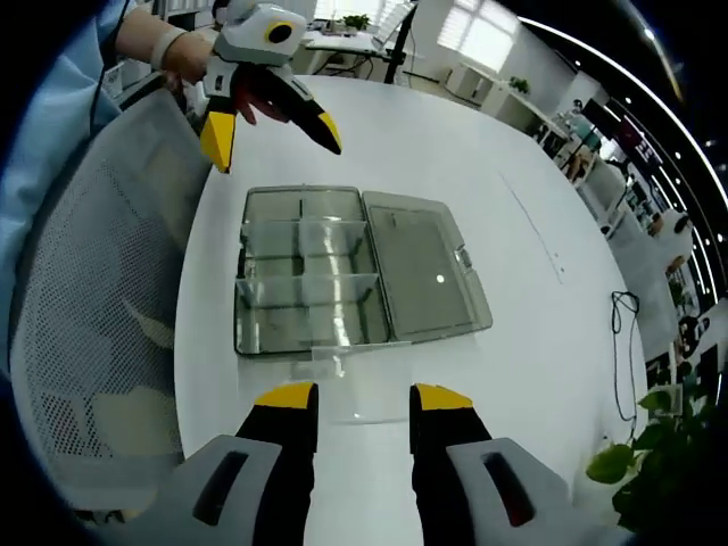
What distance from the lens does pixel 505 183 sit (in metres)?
0.440

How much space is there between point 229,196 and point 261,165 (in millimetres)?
72

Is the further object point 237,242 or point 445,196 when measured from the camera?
point 445,196

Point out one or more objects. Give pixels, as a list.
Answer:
- clear divider (339, 375)

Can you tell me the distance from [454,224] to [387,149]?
0.203 metres

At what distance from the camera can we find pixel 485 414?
0.204 metres

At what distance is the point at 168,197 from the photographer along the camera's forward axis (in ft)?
0.743

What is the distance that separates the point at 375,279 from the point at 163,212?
0.940 feet

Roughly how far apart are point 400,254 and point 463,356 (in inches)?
5.04

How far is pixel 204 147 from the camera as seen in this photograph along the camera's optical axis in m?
0.127

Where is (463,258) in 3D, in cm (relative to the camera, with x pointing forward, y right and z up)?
(25.6, 11.2, 2.2)

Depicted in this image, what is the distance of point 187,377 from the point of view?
0.524ft

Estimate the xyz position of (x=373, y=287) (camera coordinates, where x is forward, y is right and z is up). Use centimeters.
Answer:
(20.8, 0.8, -0.8)

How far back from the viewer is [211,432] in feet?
0.471

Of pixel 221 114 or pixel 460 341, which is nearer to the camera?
pixel 221 114

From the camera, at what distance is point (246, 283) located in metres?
0.167

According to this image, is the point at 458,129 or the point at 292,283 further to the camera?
the point at 458,129

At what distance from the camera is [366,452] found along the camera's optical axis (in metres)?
0.169
